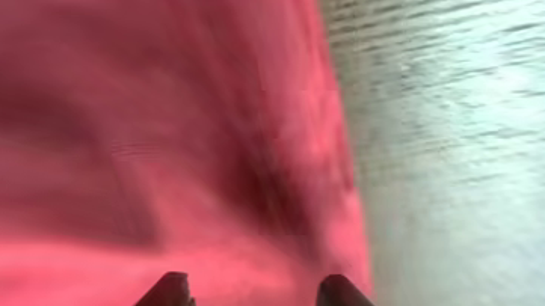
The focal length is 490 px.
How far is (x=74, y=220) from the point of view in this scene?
96 mm

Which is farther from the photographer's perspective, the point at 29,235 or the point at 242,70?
the point at 29,235

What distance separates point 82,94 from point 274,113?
0.031 meters

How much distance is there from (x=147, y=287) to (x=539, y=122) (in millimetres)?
85

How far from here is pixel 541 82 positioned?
0.265ft

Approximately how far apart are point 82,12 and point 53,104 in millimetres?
18

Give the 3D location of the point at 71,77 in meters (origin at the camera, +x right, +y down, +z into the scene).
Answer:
(-0.032, -0.012, 0.076)

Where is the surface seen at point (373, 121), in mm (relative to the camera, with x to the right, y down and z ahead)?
(17, -6, 85)

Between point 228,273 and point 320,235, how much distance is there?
22mm

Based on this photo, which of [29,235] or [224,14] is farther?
[29,235]

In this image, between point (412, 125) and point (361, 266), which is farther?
point (361, 266)

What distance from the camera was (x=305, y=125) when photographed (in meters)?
0.083

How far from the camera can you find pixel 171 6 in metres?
0.069

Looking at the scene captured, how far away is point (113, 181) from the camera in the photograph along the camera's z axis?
0.089 metres

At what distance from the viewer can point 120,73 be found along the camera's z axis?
7.5 centimetres

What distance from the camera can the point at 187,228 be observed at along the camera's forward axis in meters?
0.098

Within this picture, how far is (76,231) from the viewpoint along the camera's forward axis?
98mm

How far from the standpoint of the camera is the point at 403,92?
81mm

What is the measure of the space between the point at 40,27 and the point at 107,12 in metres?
0.011

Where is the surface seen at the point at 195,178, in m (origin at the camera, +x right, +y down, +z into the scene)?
(-0.014, 0.005, 0.090)

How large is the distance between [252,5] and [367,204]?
4.9cm
